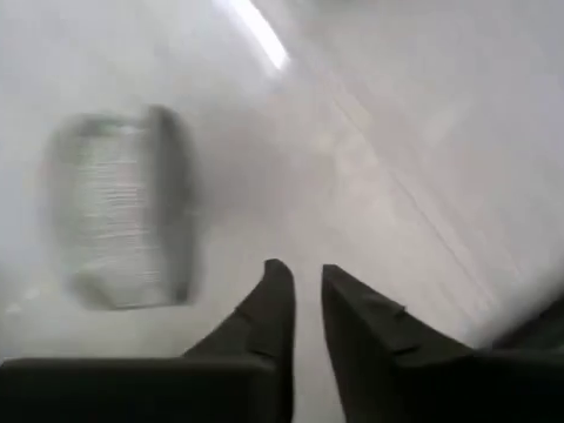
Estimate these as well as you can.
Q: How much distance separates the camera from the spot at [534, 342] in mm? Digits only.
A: 230
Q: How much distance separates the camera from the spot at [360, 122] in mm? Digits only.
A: 209
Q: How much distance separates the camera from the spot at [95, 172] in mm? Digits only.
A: 202
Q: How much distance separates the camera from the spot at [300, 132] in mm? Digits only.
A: 207
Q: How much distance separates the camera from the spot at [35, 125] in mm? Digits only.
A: 195
